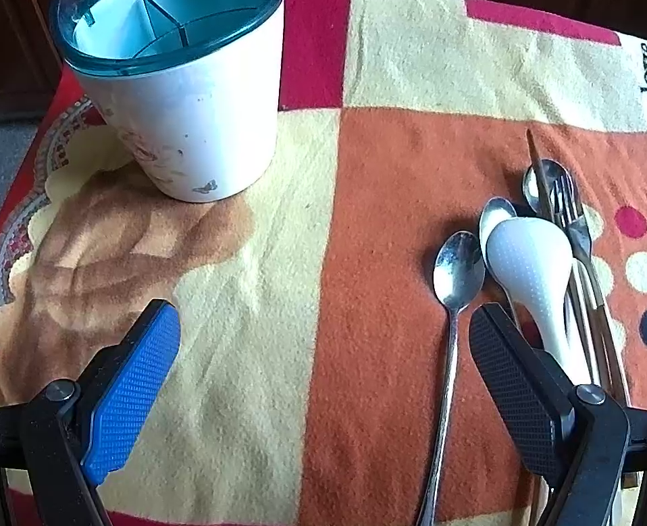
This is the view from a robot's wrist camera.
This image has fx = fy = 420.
Tell which is farther away: the surface at 292,437 or the surface at 324,169.
surface at 324,169
Tell which is farther away: the surface at 332,278 or the surface at 192,442.
surface at 332,278
Tell which is farther away: the surface at 136,418 or the surface at 81,17.
surface at 81,17
Depth to the surface at 283,296, please. (in centimetres) Leave out the unit.
22
Please compute the straight-line distance between the surface at 81,17 and the surface at 324,169. (in centimetres) Leave out the unit.
18
